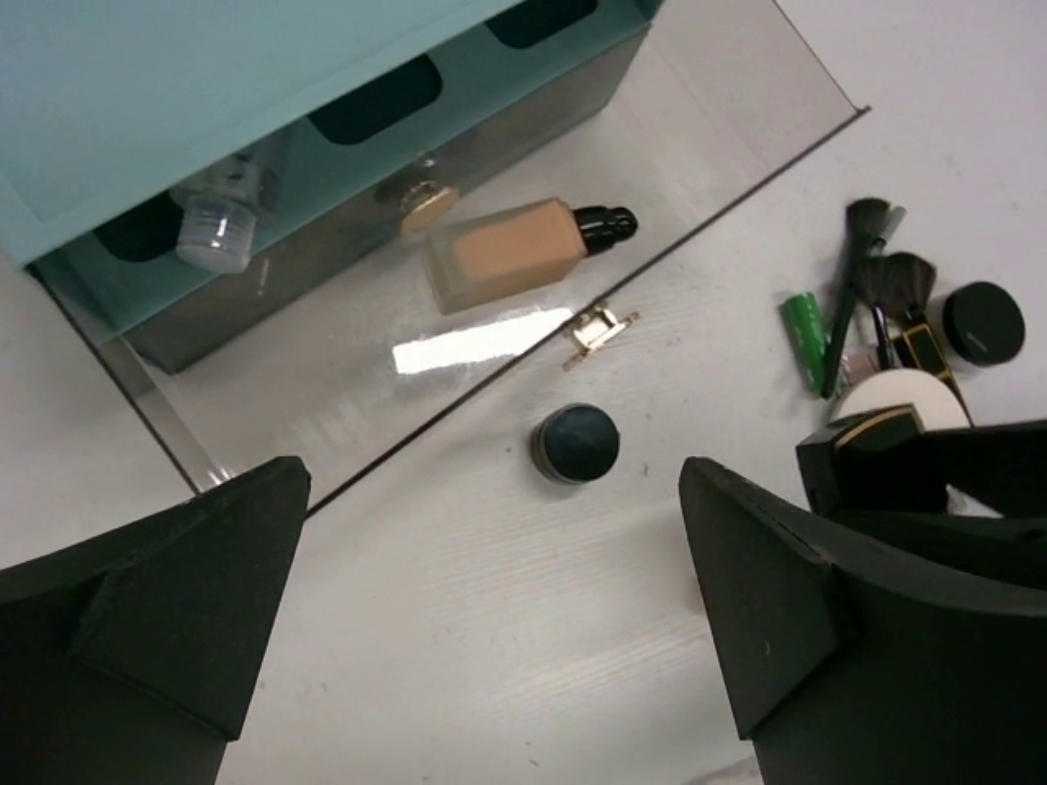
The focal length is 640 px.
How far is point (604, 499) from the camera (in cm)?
39.2
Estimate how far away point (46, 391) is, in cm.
33.5
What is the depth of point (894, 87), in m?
0.509
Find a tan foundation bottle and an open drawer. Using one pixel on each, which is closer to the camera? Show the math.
Tan foundation bottle: pixel (509, 255), depth ≈ 28.4 cm
Open drawer: pixel (704, 115), depth ≈ 46.2 cm
Depths: 28.4 < 46.2
Closer to the camera: tan foundation bottle
